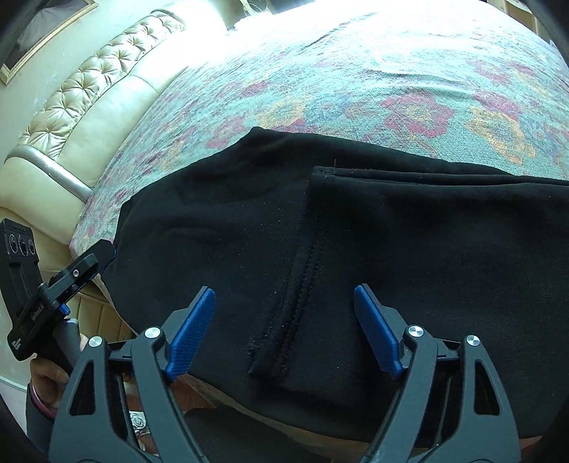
the bedspread at (392,89) observed depth	18.2 centimeters
the pants at (445,250) or pixel (227,88) in front	the pants at (445,250)
pixel (158,81) camera depth	84.0 centimeters
pixel (233,336) depth estimate	13.2 centimeters
sensor-to-pixel (327,62) distance	26.9 centimeters
pixel (436,134) observed depth	14.2 centimeters
distance from camera to pixel (357,282)	11.2 centimeters
estimated 3D distance, the bedspread at (392,89) to the pants at (445,250)	18.8 centimeters
